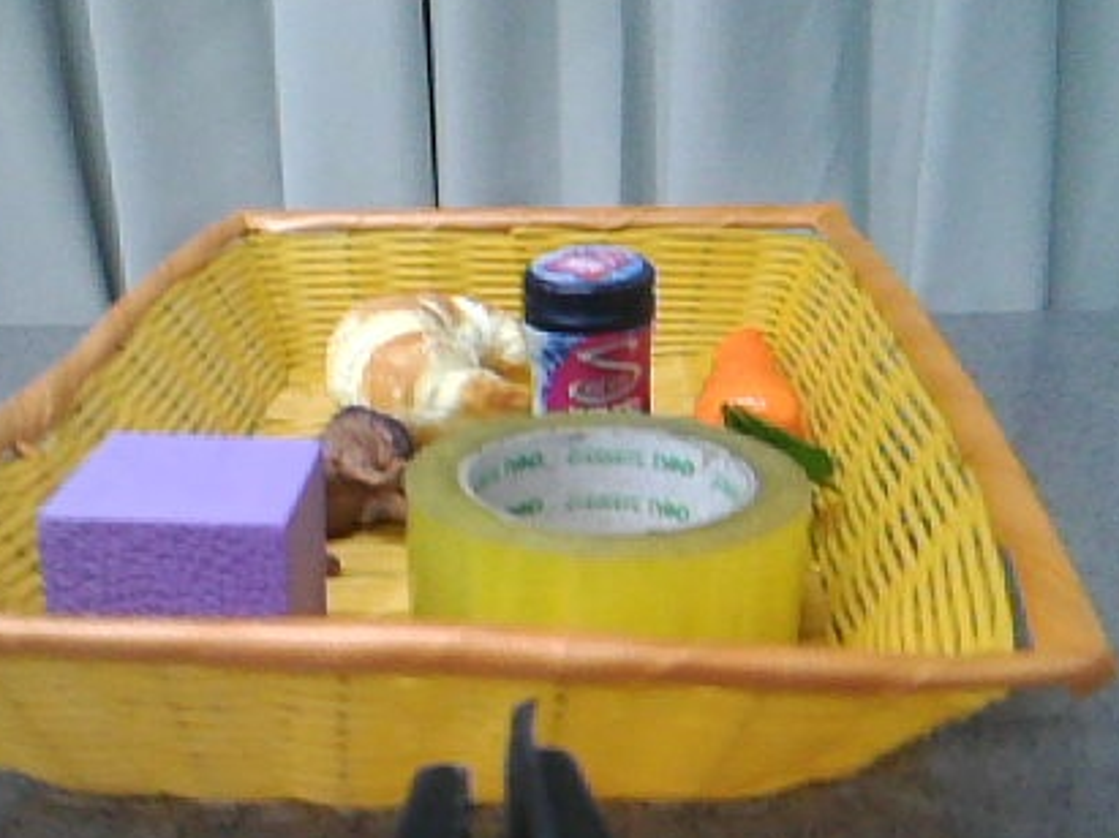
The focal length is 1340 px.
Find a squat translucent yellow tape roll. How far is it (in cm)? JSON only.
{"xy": [581, 485], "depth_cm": 41.0}
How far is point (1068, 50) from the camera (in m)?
0.690
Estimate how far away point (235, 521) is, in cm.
32.5
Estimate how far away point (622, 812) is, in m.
0.320
